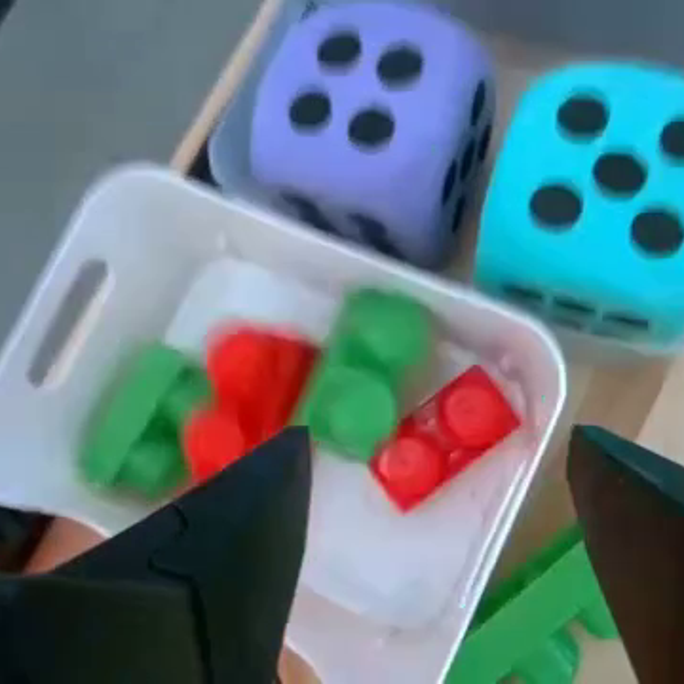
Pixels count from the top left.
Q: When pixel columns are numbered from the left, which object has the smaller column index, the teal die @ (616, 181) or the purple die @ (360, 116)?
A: The purple die.
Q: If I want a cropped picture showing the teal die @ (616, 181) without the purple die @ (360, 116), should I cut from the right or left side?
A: Left.
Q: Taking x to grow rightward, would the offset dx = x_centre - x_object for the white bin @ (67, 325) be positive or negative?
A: Positive.
